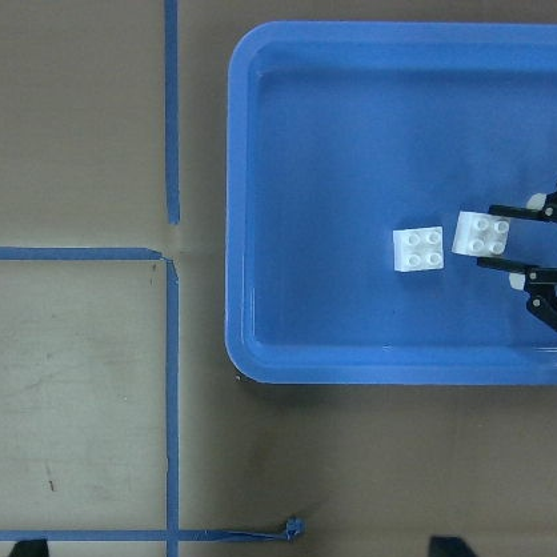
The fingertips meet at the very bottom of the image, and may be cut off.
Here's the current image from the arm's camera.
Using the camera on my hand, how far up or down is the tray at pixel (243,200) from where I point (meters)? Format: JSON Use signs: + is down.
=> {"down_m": -0.116}
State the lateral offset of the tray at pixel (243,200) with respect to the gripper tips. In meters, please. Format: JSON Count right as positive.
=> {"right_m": 0.024}
